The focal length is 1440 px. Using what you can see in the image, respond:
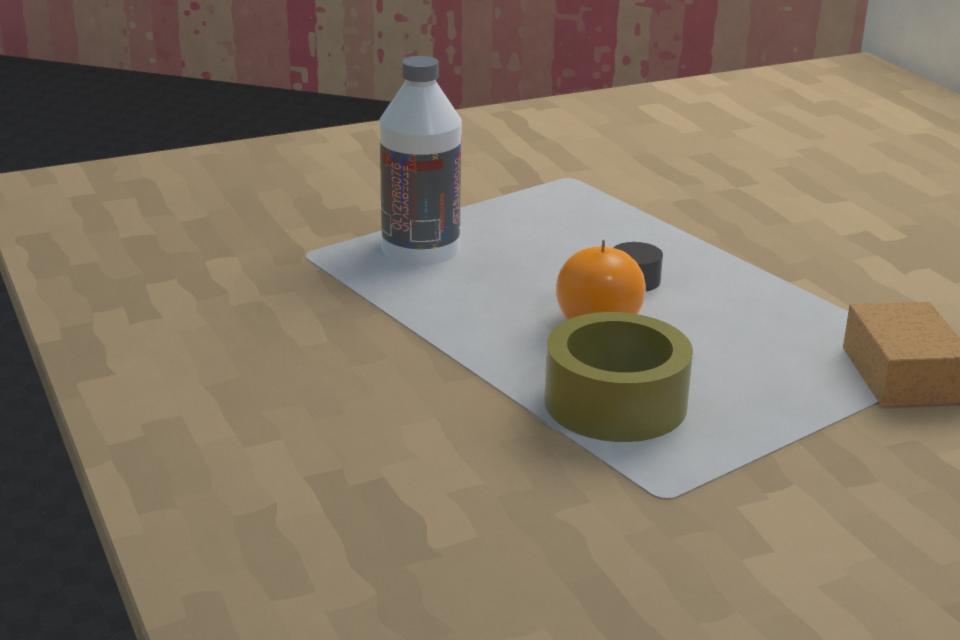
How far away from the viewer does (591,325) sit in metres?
1.063

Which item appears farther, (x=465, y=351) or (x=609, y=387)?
(x=465, y=351)

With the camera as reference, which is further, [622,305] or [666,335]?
[622,305]

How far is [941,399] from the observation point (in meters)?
1.059

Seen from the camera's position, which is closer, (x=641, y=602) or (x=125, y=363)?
(x=641, y=602)

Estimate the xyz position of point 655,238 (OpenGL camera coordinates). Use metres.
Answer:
(0.159, 0.074, -1.310)

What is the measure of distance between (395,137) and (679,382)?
0.348 meters

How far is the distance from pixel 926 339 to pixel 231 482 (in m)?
0.516

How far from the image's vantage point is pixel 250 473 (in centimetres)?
97.1

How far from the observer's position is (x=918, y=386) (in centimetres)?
105.1

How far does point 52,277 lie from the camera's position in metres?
1.223

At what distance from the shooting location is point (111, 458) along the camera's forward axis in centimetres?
98.4

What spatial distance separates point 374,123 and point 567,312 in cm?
51.2

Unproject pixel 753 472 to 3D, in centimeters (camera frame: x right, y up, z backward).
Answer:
(18.6, -10.4, -98.2)

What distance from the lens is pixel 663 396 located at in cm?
100.1

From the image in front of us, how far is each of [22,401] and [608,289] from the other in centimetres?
196.9

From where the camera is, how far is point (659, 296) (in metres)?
1.208

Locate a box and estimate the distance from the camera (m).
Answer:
[904,353], 1.047 m

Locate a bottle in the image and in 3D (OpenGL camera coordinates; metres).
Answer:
(420, 169), at (-0.050, 0.126, -1.211)
